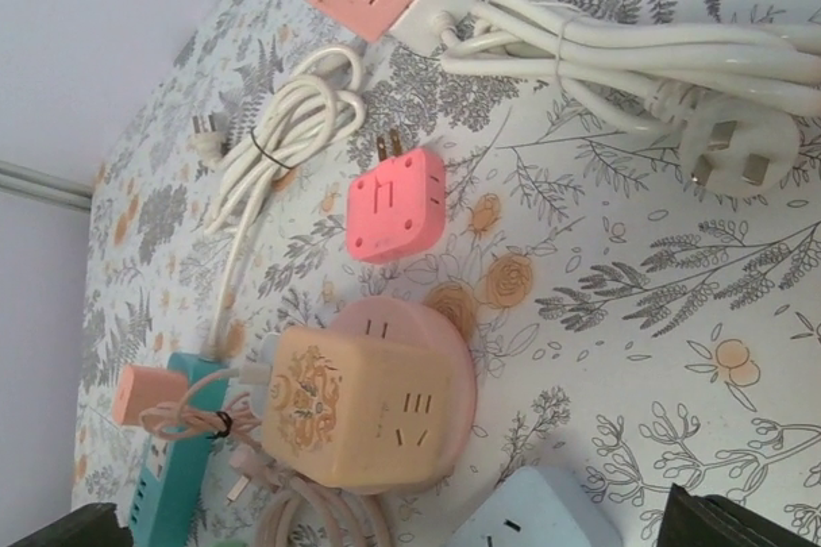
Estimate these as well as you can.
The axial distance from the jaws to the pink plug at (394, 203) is 24.7 cm.
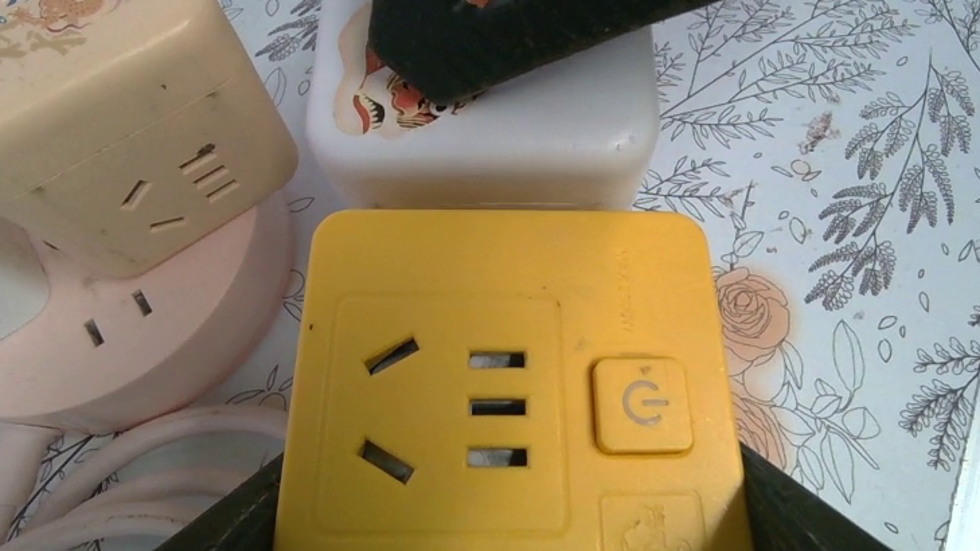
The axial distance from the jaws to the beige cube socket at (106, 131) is 3.4 cm.
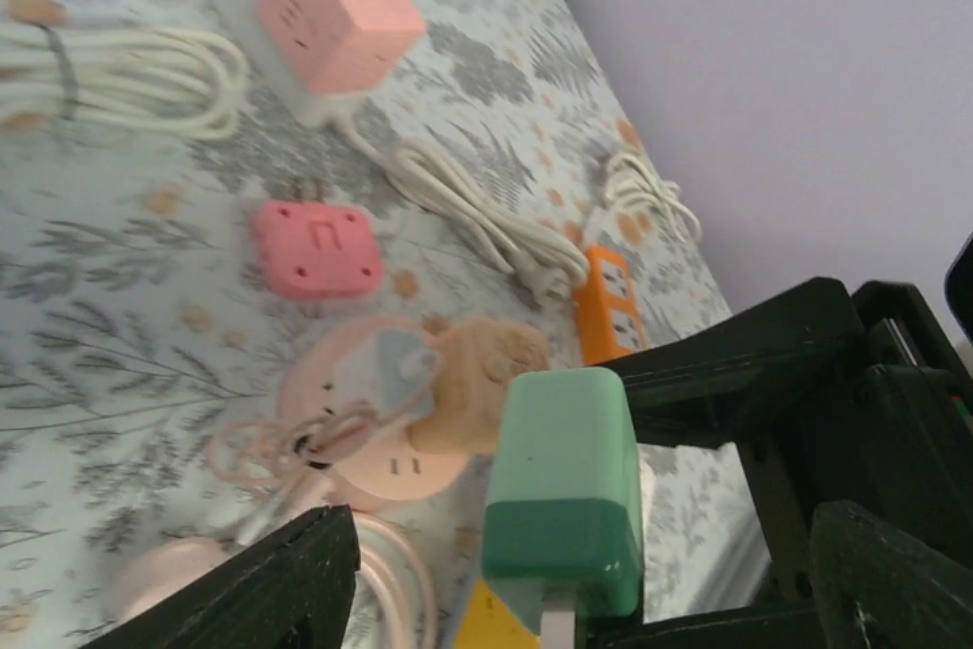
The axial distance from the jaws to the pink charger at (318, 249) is 23.8 cm.
